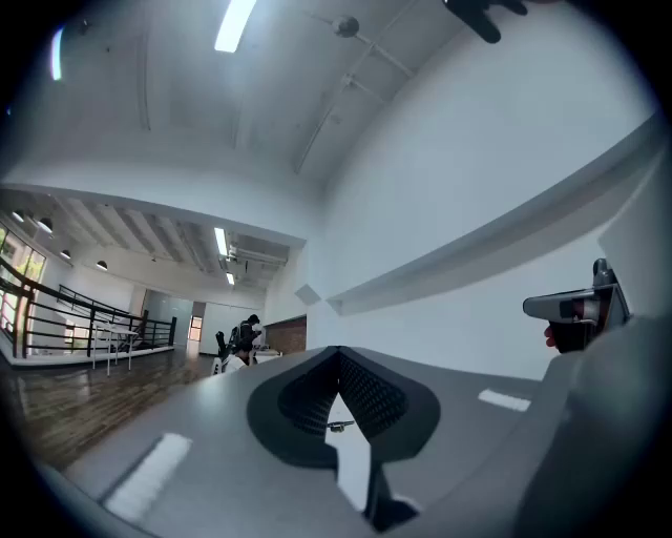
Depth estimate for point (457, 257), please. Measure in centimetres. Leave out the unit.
61.9
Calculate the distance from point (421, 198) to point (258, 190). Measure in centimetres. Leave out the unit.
150.9
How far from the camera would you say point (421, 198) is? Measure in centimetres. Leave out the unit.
67.3
